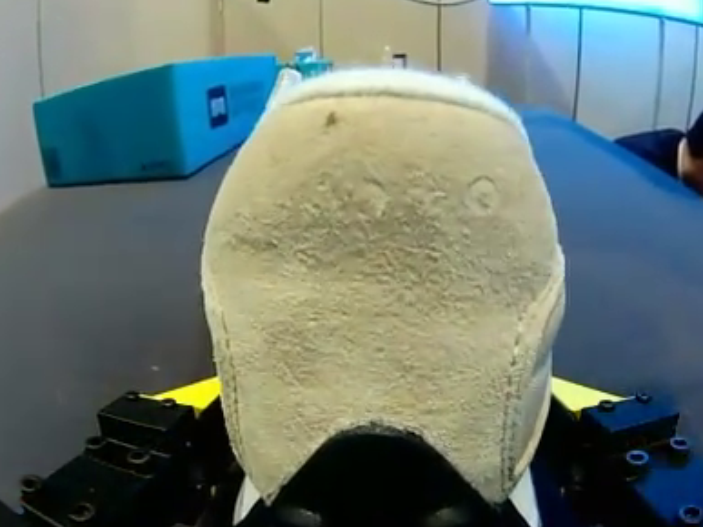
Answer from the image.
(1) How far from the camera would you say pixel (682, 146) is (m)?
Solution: ~0.709 meters
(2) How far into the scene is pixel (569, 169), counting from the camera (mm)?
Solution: ~404 millimeters
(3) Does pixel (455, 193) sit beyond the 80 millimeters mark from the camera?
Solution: Nope
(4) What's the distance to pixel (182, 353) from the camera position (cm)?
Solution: ~17.6 centimeters
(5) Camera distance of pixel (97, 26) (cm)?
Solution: ~158.6 centimeters
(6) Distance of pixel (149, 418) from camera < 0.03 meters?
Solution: Nope
